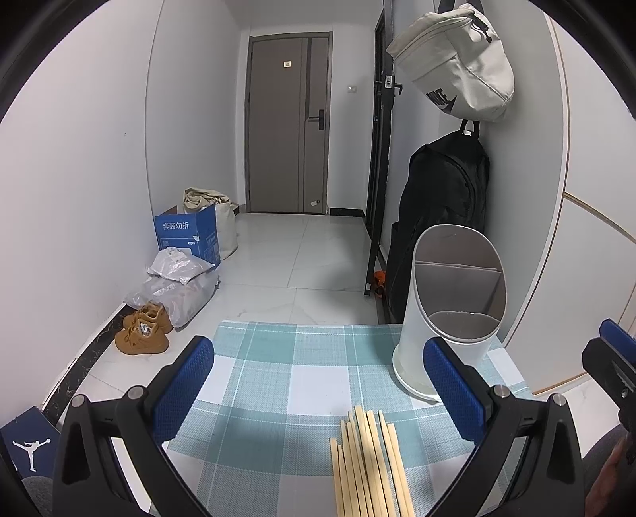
est. distance pixel (495, 217) to pixel (275, 252) (cm) = 138.9
est. distance pixel (125, 193) to pixel (503, 304) (cm) = 131.8
est. distance pixel (281, 175) to pixel (313, 64) (cm) = 124.7
pixel (313, 64) z-depth (cm) = 177.0
depth reading for pixel (275, 252) (cm) = 162.7
pixel (495, 217) depth estimate (cm) = 39.7
distance from camera to pixel (281, 175) (cm) = 235.7
